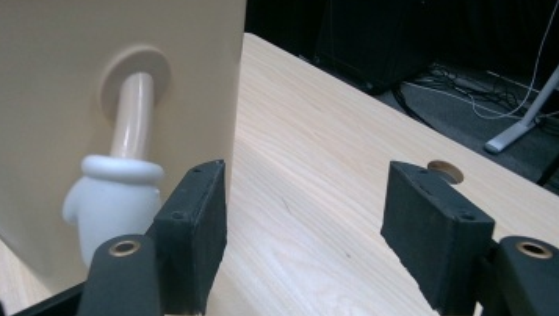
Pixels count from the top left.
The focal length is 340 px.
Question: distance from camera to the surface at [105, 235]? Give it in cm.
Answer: roughly 12.2 cm

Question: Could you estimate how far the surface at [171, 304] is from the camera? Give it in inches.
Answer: roughly 2.9 in

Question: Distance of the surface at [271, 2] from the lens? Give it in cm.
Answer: roughly 167.3 cm

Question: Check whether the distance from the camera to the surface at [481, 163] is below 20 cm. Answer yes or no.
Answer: no

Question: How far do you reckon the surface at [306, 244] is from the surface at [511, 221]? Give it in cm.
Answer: roughly 26.0 cm

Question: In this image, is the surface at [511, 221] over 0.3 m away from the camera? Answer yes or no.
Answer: yes

